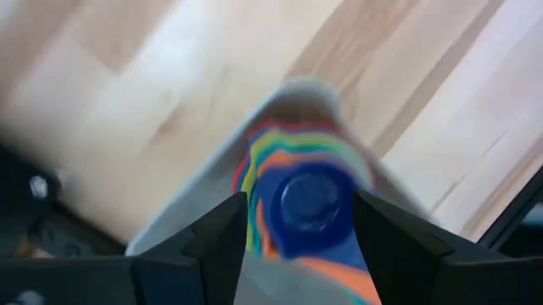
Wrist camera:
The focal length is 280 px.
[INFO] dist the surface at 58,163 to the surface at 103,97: 5.9 centimetres.
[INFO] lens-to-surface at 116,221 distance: 21.0 centimetres.
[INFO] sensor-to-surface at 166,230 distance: 21.7 centimetres.
